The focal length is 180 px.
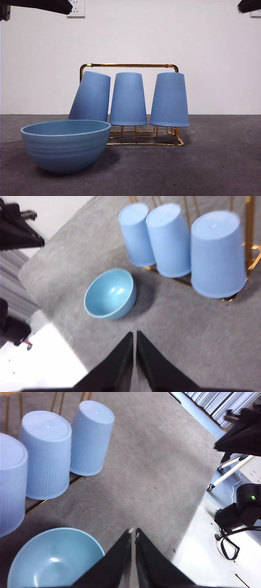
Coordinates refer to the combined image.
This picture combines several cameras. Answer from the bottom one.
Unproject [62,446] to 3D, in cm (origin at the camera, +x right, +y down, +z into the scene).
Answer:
(-9.1, -5.7, 23.9)

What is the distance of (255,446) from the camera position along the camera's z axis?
0.768 feet

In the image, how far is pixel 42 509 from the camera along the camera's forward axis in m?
0.32

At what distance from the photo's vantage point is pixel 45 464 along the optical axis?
0.24m

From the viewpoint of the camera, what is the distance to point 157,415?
0.70m

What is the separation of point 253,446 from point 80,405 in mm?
246

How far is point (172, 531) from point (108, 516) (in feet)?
0.53

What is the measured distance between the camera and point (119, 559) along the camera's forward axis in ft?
0.28

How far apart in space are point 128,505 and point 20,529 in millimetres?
210

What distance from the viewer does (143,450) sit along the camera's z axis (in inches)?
21.50

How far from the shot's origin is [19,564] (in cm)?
23.2

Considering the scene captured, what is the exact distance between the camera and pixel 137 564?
10.8cm

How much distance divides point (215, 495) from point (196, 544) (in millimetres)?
1731

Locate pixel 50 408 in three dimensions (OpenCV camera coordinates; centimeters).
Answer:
(-20.5, -20.1, 46.1)

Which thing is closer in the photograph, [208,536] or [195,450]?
[208,536]

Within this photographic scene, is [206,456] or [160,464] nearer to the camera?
[160,464]

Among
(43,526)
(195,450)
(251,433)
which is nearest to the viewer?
(251,433)

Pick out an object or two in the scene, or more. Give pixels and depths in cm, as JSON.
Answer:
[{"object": "bowl", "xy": [53, 559], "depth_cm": 28.2}]
